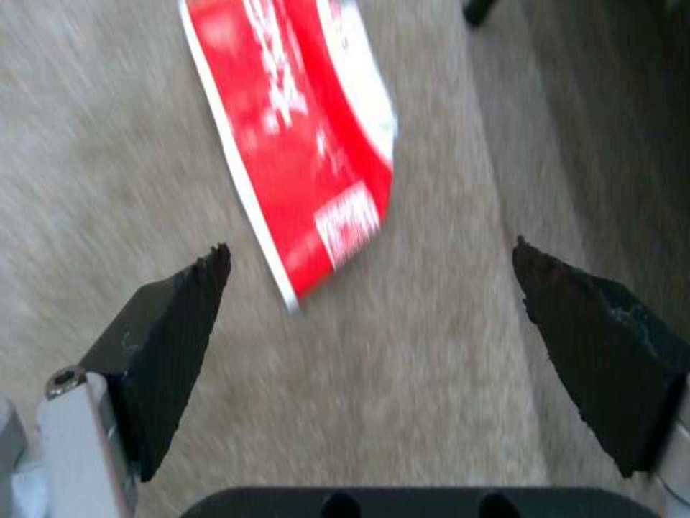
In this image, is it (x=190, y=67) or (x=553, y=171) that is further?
(x=553, y=171)

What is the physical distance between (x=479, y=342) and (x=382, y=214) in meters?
0.121

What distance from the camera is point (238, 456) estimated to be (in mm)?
186

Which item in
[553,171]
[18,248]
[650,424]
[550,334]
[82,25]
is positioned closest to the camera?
[650,424]

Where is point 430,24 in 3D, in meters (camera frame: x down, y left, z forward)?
(-0.187, -0.090, 0.370)

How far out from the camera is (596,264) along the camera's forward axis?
14.92 inches

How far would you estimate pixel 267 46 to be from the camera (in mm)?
234

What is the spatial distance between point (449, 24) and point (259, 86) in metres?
0.256

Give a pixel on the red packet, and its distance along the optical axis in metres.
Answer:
(295, 137), 0.228 metres

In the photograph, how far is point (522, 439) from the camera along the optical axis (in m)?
0.273

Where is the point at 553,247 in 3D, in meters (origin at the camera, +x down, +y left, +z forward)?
(-0.010, -0.211, 0.355)

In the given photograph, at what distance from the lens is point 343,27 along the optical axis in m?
0.215

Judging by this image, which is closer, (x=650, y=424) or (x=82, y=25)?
(x=650, y=424)

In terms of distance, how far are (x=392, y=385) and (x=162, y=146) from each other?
0.186m

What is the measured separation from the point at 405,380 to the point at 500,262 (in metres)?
0.137

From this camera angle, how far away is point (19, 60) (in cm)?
19.1

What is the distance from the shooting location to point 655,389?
0.072m

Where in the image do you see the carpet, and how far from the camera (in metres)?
(402,375), 0.243 metres

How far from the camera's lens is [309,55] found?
0.228m
